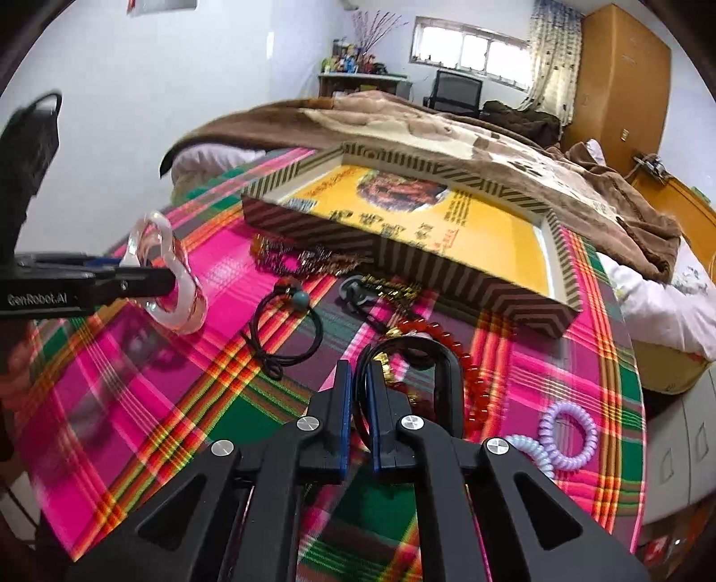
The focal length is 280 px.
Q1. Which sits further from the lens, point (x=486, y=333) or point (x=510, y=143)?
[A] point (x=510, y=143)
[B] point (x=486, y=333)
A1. [A]

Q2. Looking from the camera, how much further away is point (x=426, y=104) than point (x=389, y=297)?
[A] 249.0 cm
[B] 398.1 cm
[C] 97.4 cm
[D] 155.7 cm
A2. [D]

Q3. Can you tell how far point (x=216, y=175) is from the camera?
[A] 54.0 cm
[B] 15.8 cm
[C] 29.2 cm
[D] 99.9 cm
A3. [A]

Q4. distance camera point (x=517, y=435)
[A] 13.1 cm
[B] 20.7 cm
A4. [A]

